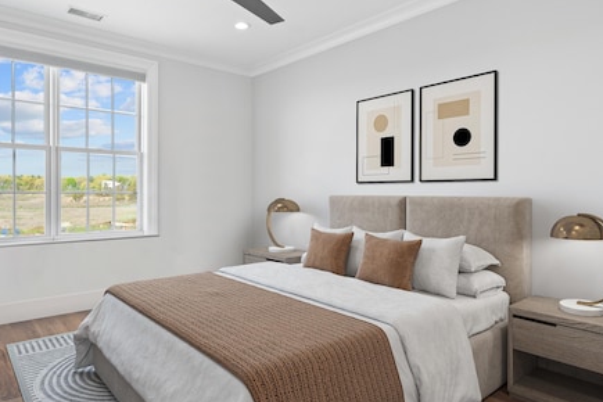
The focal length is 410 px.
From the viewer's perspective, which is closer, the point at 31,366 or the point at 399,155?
the point at 31,366

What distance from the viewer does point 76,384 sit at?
2534mm

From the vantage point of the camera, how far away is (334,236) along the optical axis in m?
3.38

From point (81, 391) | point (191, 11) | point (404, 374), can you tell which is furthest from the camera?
point (191, 11)

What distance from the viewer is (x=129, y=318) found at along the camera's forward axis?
7.51 ft

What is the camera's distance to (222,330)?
6.29 ft

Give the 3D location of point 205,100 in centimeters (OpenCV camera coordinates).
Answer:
(-119, -124, 497)

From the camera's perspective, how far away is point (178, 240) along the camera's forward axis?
187 inches

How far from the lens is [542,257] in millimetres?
2965

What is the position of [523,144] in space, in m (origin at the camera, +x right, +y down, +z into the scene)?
(1.55, -0.40, 3.06)

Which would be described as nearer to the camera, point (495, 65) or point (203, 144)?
point (495, 65)

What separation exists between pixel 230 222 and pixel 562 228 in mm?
3634

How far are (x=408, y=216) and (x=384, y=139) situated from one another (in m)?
0.79

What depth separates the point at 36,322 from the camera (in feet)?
11.9

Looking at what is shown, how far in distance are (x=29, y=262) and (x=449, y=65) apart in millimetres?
4126

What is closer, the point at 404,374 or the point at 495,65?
the point at 404,374

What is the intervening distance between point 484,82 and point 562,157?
78 cm

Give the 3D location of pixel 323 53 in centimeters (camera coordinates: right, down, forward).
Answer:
(23, -161, 448)

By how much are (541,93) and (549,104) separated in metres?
0.10

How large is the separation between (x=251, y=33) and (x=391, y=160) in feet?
6.31

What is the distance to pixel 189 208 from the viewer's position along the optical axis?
484cm

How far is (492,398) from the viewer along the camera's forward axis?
262cm

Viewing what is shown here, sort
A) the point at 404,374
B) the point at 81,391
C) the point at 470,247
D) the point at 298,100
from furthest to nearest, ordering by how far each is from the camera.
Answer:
the point at 298,100
the point at 470,247
the point at 81,391
the point at 404,374
